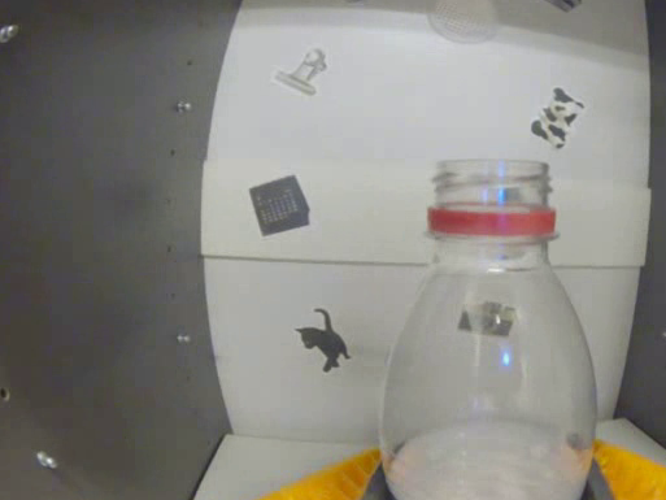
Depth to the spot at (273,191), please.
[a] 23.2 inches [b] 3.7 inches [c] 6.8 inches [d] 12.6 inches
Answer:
d
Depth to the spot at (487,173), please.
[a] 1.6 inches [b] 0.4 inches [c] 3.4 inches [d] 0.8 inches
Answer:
c
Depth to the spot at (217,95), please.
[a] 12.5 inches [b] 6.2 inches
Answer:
a
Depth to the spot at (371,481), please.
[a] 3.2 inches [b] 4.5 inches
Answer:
b
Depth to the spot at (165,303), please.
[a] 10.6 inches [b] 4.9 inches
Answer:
a
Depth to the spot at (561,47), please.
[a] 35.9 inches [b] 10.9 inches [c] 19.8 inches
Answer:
b
